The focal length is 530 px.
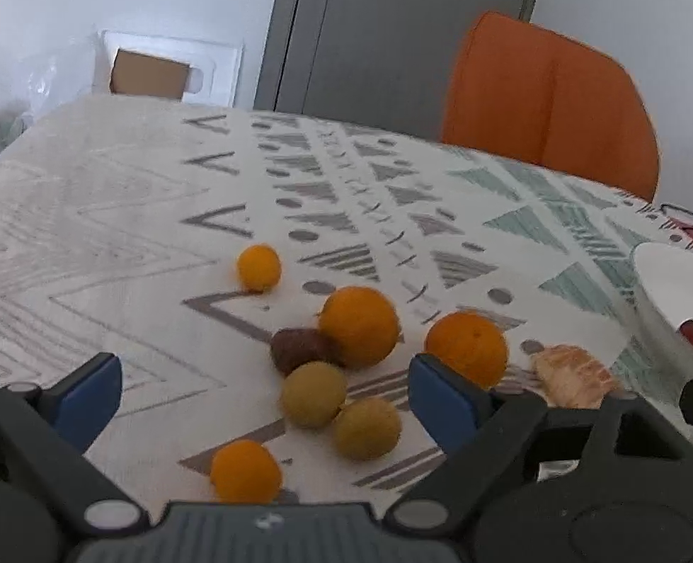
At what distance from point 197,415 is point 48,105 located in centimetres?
149.4

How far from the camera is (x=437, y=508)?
2.60 inches

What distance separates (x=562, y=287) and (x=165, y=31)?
1536 mm

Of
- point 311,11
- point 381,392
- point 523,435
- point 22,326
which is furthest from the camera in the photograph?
point 311,11

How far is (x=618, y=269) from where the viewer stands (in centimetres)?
42.8

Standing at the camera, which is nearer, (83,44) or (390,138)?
(390,138)

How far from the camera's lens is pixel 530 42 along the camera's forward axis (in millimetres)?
801

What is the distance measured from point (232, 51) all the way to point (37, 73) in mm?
625

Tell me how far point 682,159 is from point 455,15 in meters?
0.933

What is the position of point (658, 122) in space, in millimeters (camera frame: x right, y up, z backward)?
(811, 374, -1127)

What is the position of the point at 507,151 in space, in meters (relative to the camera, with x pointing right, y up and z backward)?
(0.268, 0.206, -0.815)

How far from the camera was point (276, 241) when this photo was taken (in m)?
0.313

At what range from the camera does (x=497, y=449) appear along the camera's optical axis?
0.081m

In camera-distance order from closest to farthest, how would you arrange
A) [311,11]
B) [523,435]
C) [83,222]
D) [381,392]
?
[523,435] < [381,392] < [83,222] < [311,11]

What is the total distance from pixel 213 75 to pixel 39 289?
1519 mm

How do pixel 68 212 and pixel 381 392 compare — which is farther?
pixel 68 212

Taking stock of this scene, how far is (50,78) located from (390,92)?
3.644ft

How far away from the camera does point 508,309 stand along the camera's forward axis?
330 mm

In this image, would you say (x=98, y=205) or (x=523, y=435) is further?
(x=98, y=205)

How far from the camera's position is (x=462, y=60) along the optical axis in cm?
73.8

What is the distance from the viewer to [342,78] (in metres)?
1.667

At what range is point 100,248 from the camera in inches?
10.38

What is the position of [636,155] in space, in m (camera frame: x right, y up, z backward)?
(0.545, 0.216, -0.851)
